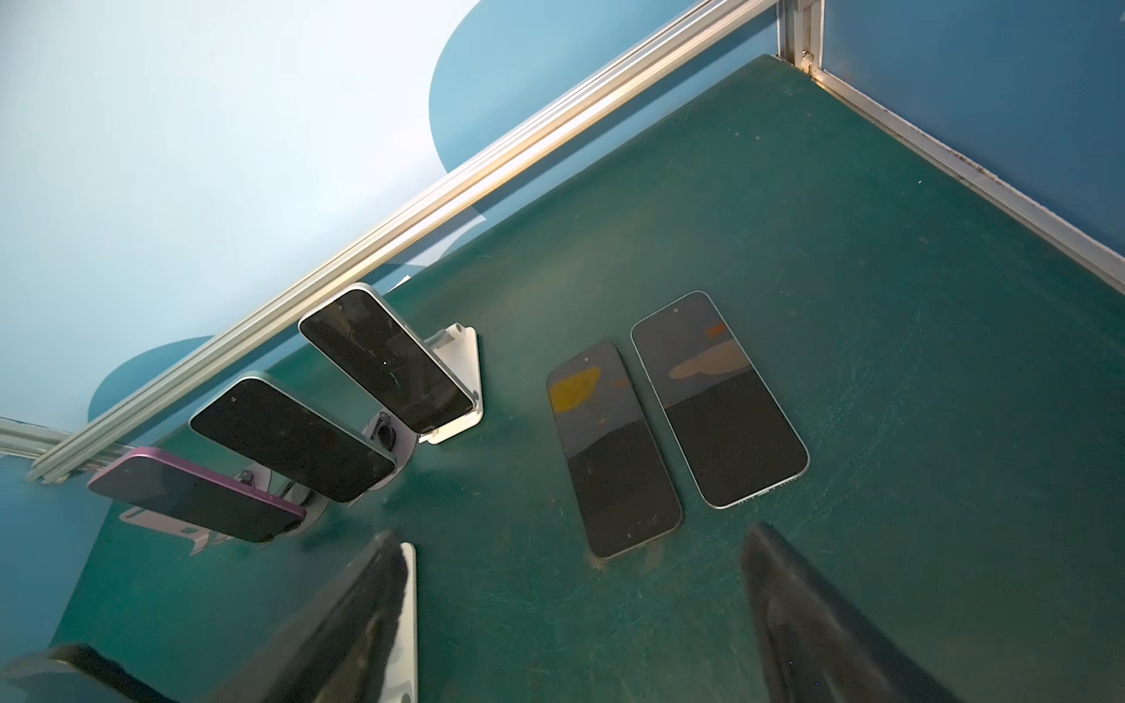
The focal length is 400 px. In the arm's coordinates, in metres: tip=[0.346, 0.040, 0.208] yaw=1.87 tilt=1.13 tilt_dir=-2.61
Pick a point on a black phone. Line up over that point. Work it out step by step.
Black phone: at (630, 508)
Spot straight below the gripper: (705, 588)
Gap right in the image ≈ -0.042 m
Gap up in the image ≈ 0.045 m
Image right, in the arm's axes = (cos(yaw), sin(yaw)) = (cos(1.87), sin(1.87)) = (-0.295, 0.956)
Image up, in the arm's axes = (-sin(yaw), cos(yaw)) = (-0.956, -0.295)
Move = gap right · image right + gap up · image up = -0.042 · (-0.295, 0.956) + 0.045 · (-0.956, -0.295) = (-0.031, -0.053) m
Target = tip + move = (0.346, 0.040) + (-0.031, -0.053) = (0.315, -0.013) m
Length of the move = √((-0.031)² + (-0.053)²) = 0.061 m
Lined up already (within 0.02 m)? 0.061 ≥ 0.02, so no
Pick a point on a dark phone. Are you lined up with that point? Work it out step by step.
Dark phone: at (255, 420)
Spot straight below the gripper: (705, 588)
Gap right in the image ≈ -0.297 m
Gap up in the image ≈ 0.106 m
Image right, in the arm's axes = (cos(yaw), sin(yaw)) = (cos(1.87), sin(1.87)) = (-0.295, 0.956)
Image up, in the arm's axes = (-sin(yaw), cos(yaw)) = (-0.956, -0.295)
Move = gap right · image right + gap up · image up = -0.297 · (-0.295, 0.956) + 0.106 · (-0.956, -0.295) = (-0.014, -0.315) m
Target = tip + move = (0.346, 0.040) + (-0.014, -0.315) = (0.332, -0.275) m
Length of the move = √((-0.014)² + (-0.315)²) = 0.315 m
Lined up (within 0.02 m)? 0.315 ≥ 0.02, so no
